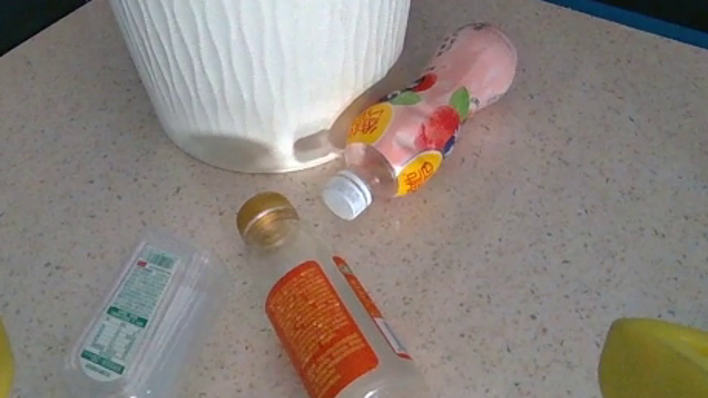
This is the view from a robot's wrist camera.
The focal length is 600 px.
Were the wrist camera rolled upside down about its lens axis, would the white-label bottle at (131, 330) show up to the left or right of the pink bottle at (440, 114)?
right

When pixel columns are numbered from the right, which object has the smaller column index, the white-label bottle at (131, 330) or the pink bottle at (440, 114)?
the pink bottle

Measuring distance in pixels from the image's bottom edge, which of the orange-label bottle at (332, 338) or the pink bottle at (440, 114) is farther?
the pink bottle

